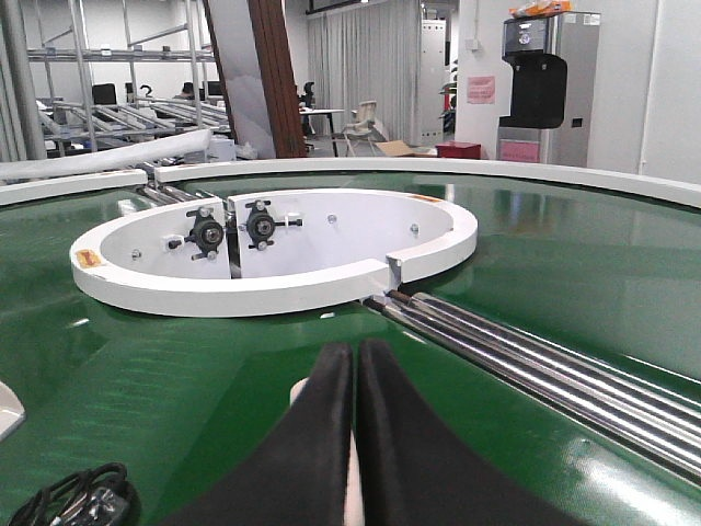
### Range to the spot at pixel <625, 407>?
Roughly 44.9 cm.

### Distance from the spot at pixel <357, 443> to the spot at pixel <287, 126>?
Best guess: 207.7 cm.

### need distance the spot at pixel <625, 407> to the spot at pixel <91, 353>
approx 50.5 cm

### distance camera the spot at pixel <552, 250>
It's roughly 86.9 cm from the lens.

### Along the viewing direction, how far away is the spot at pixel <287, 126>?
Estimated at 211.6 cm.

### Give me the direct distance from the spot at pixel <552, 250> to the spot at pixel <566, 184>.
Looks like 61.8 cm.

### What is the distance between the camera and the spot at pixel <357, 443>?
The depth is 11.5 cm.

